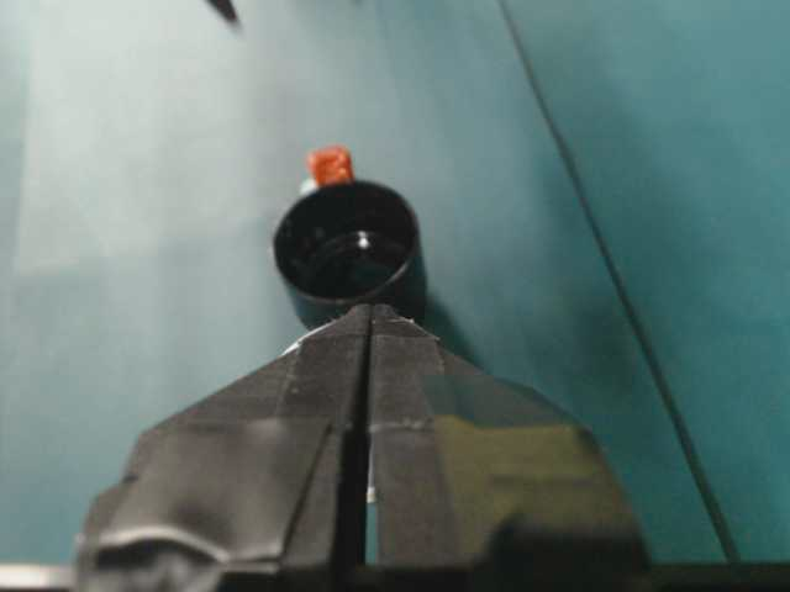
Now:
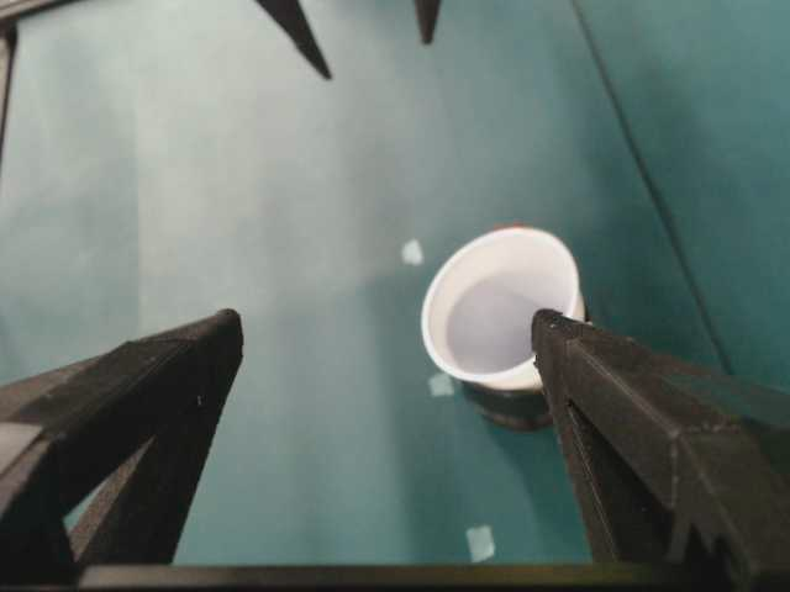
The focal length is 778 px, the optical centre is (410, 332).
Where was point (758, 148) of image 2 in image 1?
[661, 98]
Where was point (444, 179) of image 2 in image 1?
[347, 119]
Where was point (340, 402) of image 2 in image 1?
[223, 333]
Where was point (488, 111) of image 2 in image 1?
[395, 57]
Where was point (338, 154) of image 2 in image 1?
[240, 94]
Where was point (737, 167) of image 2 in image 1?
[640, 114]
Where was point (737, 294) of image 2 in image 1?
[637, 231]
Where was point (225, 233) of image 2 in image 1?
[115, 167]
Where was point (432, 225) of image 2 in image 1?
hidden
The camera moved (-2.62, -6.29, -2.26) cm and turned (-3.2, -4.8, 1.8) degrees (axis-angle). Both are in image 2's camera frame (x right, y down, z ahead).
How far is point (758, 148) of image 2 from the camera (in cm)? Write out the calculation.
Match in image 1: (661, 98)
Lens distortion: small
With the camera's turn undone = (661, 98) rotated by (3.2, 4.8, -1.8) degrees = (732, 32)
Disparity in y = 32 - 148 = -116 px
Pixels from centre = 32 - 332 = -300 px
Depth = (focal length * move down - pixels from centre * move ahead) / disparity = (778 * (-6.29) - (-300) * (-2.26)) / (-116) = (-4893.62 - 678) / (-116) = -5571.62 / (-116) = 48.0 cm
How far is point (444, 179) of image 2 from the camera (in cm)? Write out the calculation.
Match in image 1: (347, 119)
Lens distortion: small
With the camera's turn undone = (347, 119) rotated by (3.2, 4.8, -1.8) degrees = (404, 73)
Disparity in y = 73 - 179 = -106 px
Pixels from centre = 73 - 332 = -259 px
Depth = (focal length * move down - pixels from centre * move ahead) / disparity = (778 * (-6.29) - (-259) * (-2.26)) / (-106) = (-4893.62 - 585.34) / (-106) = -5478.96 / (-106) = 51.7 cm
